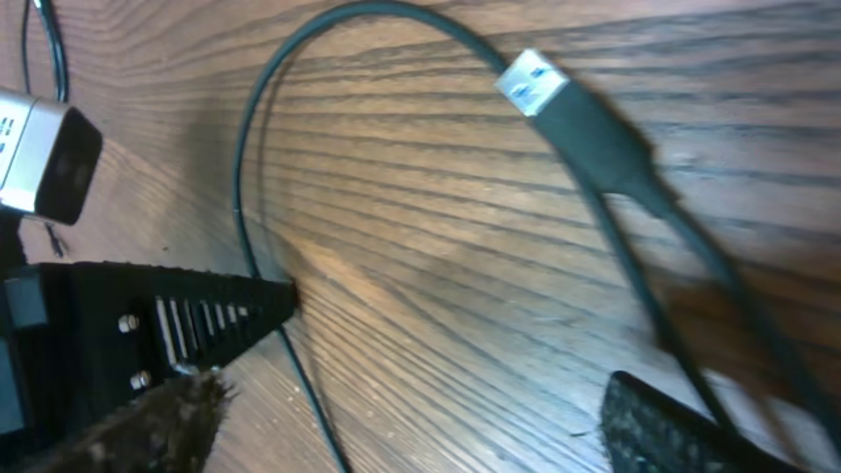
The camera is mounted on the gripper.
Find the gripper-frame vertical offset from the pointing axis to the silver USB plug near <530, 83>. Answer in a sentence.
Go 62 mm up.
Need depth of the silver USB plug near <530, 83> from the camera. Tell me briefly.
Close to 102 mm.
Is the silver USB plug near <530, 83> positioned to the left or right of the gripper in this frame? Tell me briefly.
Looks like right.
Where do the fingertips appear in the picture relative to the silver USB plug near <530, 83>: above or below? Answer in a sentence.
In the picture, the fingertips are below the silver USB plug near <530, 83>.
